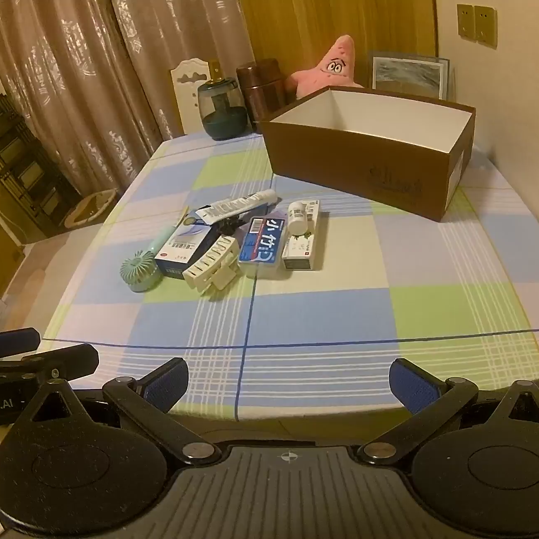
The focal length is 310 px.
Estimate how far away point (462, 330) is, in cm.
30.9
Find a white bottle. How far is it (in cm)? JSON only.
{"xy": [298, 218], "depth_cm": 40.2}
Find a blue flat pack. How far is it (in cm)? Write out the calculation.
Position in the image: (263, 245)
Edges: (243, 242), (282, 251)
Size in the image = sqrt((282 - 243)**2 + (251 - 242)**2) = 40 px
True size ~ 5.4 cm
Depth = focal length * true size / size in the image = 310 * 5.4 / 40 = 41.9 cm
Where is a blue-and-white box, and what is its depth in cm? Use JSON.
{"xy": [182, 249], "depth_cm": 42.7}
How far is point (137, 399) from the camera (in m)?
0.075
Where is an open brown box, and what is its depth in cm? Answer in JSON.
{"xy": [366, 174], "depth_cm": 44.8}
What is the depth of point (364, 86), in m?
0.689
